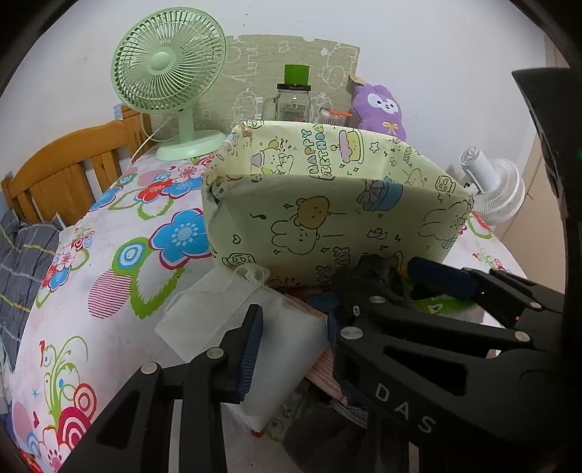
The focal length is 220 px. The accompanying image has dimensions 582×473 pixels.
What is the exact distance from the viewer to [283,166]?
24.8cm

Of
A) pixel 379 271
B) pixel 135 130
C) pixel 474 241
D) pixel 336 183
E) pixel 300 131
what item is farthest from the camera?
pixel 135 130

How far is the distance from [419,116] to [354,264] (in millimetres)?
688

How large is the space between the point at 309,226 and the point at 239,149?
0.382ft

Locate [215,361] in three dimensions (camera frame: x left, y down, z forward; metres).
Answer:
(0.027, 0.037, 0.068)

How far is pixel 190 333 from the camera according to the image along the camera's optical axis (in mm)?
110

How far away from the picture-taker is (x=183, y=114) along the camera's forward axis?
36.8cm

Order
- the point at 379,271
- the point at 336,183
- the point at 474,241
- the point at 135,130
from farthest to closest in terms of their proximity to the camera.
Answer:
the point at 135,130, the point at 474,241, the point at 379,271, the point at 336,183

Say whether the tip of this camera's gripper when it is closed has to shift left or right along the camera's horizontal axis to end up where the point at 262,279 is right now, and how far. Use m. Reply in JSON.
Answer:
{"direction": "left", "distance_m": 0.020}

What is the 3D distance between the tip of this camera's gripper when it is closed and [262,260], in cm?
4.1

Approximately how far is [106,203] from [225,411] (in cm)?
36.1

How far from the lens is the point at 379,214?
0.428ft

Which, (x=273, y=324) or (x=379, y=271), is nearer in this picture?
(x=273, y=324)

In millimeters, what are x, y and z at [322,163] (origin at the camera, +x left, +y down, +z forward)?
(-35, -108, 250)

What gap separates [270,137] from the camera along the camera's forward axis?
0.23 metres

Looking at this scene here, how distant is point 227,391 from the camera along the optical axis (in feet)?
0.19

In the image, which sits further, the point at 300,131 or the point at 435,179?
the point at 300,131

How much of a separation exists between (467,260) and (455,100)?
690 millimetres

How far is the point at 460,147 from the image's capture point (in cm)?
61.3

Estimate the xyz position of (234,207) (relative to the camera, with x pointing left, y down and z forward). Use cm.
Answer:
(3.2, -2.5, 11.5)

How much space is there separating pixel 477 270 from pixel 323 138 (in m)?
0.21

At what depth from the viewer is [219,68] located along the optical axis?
10.82 inches

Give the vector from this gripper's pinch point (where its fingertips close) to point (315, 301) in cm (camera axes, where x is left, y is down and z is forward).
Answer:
(-1.8, 0.3, 4.4)

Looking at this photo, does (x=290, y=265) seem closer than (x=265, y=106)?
Yes

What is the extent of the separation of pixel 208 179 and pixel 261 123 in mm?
150

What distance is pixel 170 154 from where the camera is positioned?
0.38m

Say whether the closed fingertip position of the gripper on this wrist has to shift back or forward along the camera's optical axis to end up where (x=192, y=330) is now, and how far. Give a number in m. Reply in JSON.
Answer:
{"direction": "back", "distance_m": 0.020}
